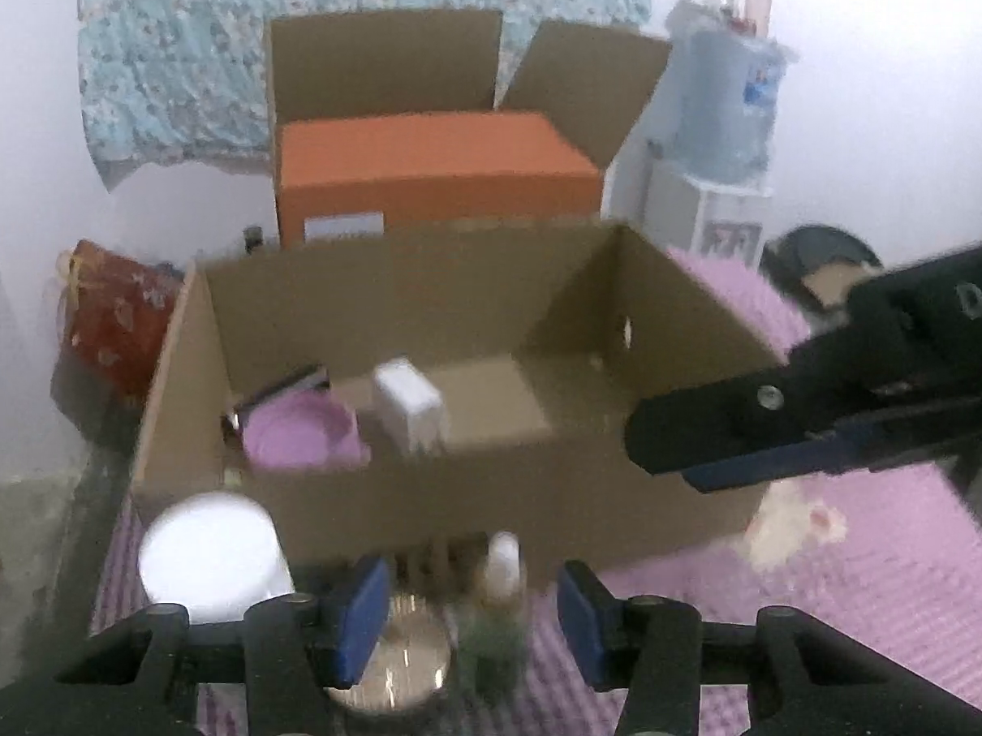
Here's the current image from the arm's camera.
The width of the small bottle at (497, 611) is 2.6 cm.
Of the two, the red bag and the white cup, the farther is the red bag.
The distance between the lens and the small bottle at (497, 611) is 21.3 cm.
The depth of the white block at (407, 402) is 34.8 cm.
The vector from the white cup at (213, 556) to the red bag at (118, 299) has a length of 90.6 cm.
